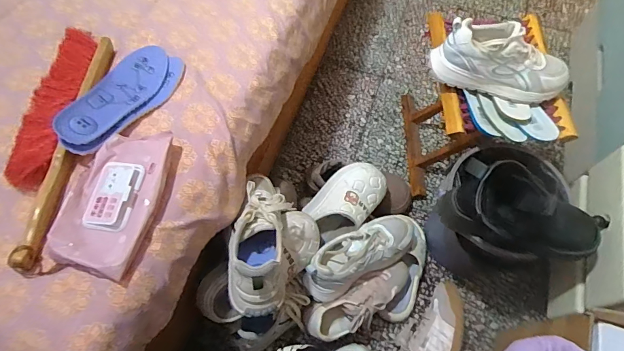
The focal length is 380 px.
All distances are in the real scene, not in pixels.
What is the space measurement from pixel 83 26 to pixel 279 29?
0.368m

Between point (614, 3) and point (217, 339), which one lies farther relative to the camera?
point (614, 3)

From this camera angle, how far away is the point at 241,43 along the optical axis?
2.254ft

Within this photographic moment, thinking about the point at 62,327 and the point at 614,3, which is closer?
the point at 62,327

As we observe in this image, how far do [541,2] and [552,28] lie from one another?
13.0 cm

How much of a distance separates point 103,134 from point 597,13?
4.183 ft

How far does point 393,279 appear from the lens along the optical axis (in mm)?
808

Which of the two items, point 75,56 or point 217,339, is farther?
point 217,339

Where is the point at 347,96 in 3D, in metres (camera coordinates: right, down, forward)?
(0.107, -0.236, 1.137)

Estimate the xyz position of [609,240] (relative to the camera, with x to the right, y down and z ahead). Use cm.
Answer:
(53.0, 11.6, 67.4)

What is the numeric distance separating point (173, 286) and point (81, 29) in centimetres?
51.5

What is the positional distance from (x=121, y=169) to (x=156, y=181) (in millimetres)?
50

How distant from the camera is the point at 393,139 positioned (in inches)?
41.85

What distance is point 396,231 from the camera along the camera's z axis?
0.792 meters

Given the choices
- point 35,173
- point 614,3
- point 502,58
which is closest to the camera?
point 35,173

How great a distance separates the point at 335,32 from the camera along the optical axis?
125.8 centimetres

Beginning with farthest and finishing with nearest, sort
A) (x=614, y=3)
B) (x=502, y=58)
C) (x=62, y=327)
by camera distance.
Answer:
(x=614, y=3) → (x=502, y=58) → (x=62, y=327)

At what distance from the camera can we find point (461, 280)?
34.96 inches

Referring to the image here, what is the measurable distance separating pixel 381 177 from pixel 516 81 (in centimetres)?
32.3

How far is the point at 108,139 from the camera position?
576 millimetres

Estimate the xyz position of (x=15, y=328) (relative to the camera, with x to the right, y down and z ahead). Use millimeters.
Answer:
(-379, 196, 483)

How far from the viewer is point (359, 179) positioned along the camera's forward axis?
2.725ft

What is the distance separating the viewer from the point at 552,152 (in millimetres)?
1052
